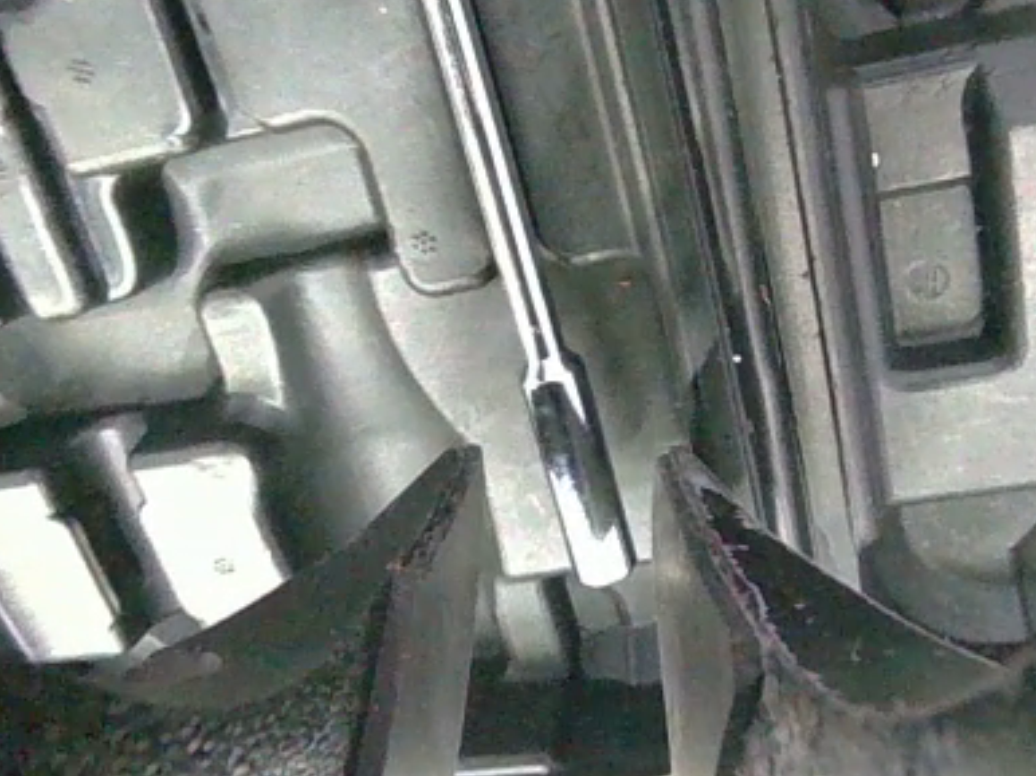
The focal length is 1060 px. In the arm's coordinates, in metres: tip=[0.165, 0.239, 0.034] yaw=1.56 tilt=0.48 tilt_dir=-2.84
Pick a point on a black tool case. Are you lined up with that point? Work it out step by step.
Black tool case: at (951, 36)
Going straight down, the gripper lands at: (565, 468)
Gap right in the picture: about 0.047 m
Gap up in the picture: about 0.059 m
Picture right, in the arm's axes = (cos(yaw), sin(yaw)) = (cos(1.56), sin(1.56)) = (0.011, 1.000)
Picture up, in the arm's axes = (-sin(yaw), cos(yaw)) = (-1.000, 0.011)
Move = gap right * picture right + gap up * picture up = 0.047 * (0.011, 1.000) + 0.059 * (-1.000, 0.011) = (-0.058, 0.048) m
Target = tip + move = (0.165, 0.239) + (-0.058, 0.048) = (0.107, 0.287) m
Length of the move = sqrt((-0.058)^2 + 0.048^2) = 0.075 m
Lined up (within 0.02 m)? 0.075 >= 0.02, so no
